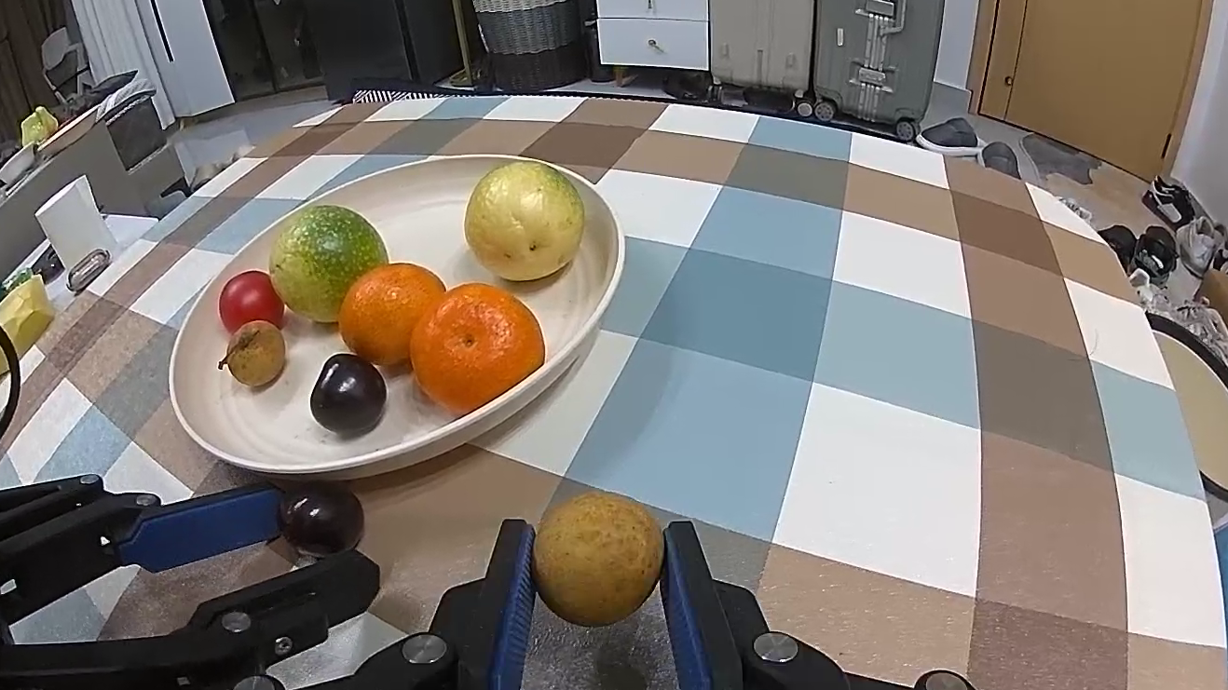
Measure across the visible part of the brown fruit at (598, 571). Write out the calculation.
Real size ~ 2.9 cm
Endpoints: (598, 491), (598, 627)
Size in the image = 627 - 491 = 136 px
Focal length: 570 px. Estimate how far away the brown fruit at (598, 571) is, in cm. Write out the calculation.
Distance = focal length * real size / size in the image = 570 * 2.9 / 136 = 12.2 cm
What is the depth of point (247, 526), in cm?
15.1
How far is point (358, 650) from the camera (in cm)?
14.7
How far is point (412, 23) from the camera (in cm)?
172.8
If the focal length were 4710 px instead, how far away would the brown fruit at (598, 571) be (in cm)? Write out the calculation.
Distance = focal length * real size / size in the image = 4710 * 2.9 / 136 = 100.4 cm
